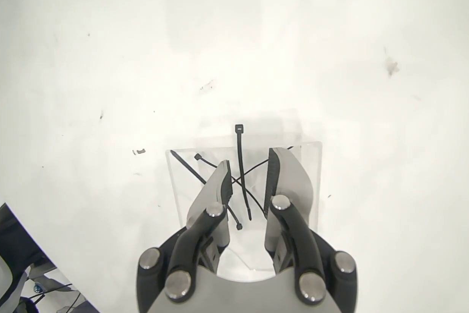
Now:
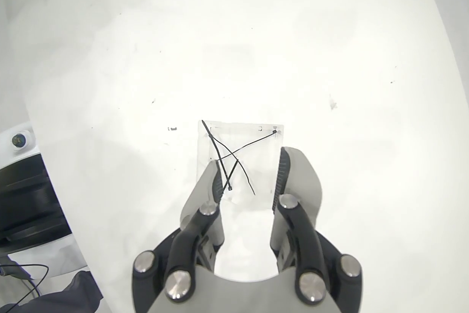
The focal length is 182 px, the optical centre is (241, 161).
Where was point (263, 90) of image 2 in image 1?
[266, 65]
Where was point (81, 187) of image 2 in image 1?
[59, 236]
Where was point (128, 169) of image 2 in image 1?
[101, 212]
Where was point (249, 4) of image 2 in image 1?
out of view
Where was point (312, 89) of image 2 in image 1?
[352, 47]
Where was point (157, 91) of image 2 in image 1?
[102, 100]
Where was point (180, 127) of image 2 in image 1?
[149, 149]
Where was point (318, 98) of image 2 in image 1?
[364, 63]
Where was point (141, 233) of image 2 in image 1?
hidden
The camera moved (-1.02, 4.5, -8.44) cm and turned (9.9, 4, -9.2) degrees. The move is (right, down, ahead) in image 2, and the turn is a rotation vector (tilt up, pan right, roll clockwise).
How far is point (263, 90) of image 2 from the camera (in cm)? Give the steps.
Same point in image 1: (266, 65)
Lens distortion: small
With the camera's turn undone = (266, 65) rotated by (-9.9, -4, 9.2) degrees = (263, 106)
Disparity in y = 106 − 90 = 16 px
Pixels from centre = 106 − 161 = -55 px
Depth = (focal length × move down − pixels from centre × move ahead) ÷ disparity = (182 × 4.5 − (-55) × (-8.44)) ÷ 16 = (819 − 464.2) ÷ 16 = 354.8 ÷ 16 = 22.2 cm
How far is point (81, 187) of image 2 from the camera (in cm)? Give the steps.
Same point in image 1: (59, 236)
Lens distortion: too large to triangulate
Estimated depth ≈ 24.6 cm
